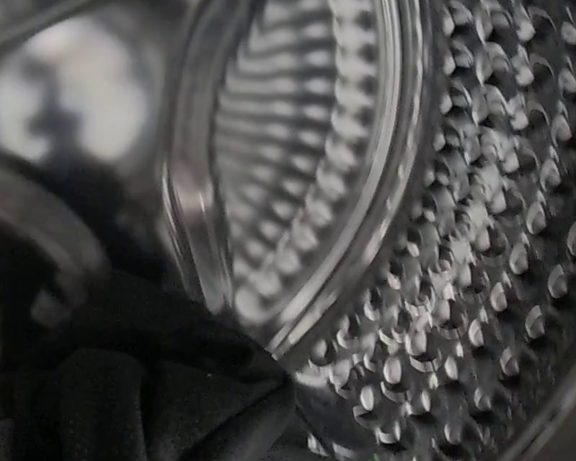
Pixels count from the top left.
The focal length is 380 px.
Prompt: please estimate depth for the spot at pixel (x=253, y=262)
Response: approx. 0.282 m

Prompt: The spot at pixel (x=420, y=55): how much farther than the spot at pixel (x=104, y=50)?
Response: approx. 0.126 m

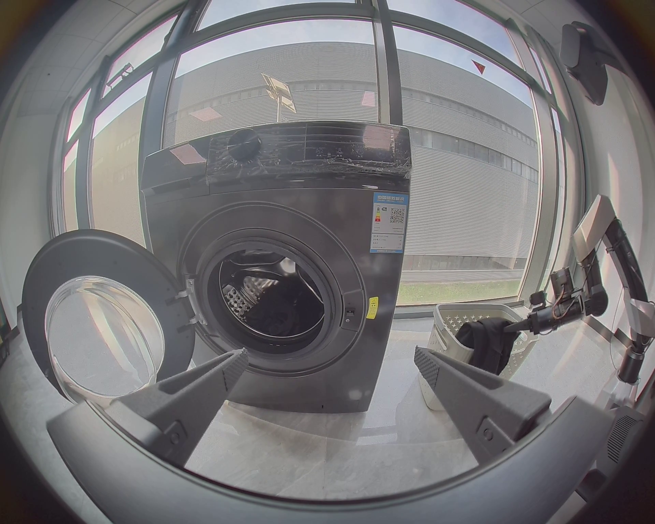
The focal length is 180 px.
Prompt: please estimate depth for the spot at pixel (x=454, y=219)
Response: approx. 0.910 m

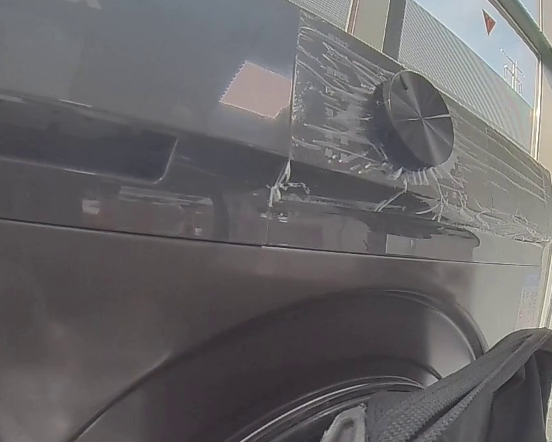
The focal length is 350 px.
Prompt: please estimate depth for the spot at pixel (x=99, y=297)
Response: approx. 0.127 m

